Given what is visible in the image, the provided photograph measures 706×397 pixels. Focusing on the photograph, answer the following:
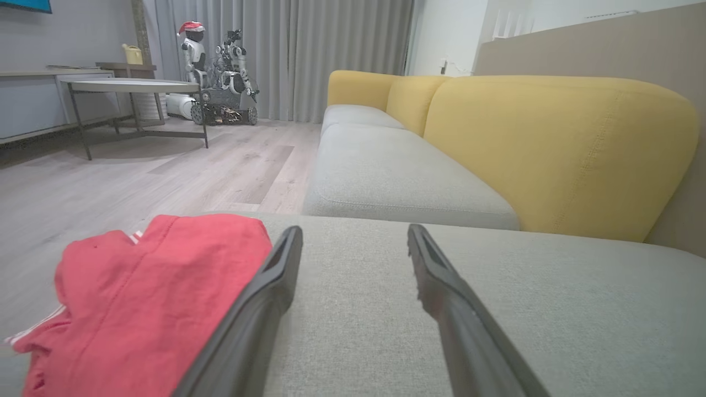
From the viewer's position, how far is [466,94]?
1.14m

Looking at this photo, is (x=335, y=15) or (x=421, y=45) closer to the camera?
(x=421, y=45)

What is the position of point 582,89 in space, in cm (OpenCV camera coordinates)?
(55.0, -29.0, 62.2)

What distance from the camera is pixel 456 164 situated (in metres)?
1.01

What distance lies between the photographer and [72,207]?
43.53 inches

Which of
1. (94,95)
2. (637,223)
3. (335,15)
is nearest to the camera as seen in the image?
(637,223)

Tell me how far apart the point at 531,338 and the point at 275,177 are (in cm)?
157.1

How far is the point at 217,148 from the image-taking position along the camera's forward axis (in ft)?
6.88

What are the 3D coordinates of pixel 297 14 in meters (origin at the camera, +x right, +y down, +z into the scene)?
(-0.650, -2.296, 3.102)

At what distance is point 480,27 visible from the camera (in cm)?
162.0

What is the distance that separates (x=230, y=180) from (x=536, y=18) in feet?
6.59

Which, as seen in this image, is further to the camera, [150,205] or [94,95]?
[94,95]

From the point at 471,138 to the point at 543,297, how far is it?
0.86 m

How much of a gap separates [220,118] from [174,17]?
1412mm

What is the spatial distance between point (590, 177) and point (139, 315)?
0.81m

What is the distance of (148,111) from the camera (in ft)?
8.53

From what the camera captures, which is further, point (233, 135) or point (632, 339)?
point (233, 135)

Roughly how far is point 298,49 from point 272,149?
1797mm

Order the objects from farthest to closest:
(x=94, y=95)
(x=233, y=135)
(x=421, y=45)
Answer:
(x=421, y=45) → (x=233, y=135) → (x=94, y=95)

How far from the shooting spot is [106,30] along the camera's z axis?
2.29 m

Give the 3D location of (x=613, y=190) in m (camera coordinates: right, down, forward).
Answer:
(0.597, -0.046, 0.596)

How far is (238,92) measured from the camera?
302.6cm

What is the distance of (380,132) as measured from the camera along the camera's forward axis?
1360 millimetres
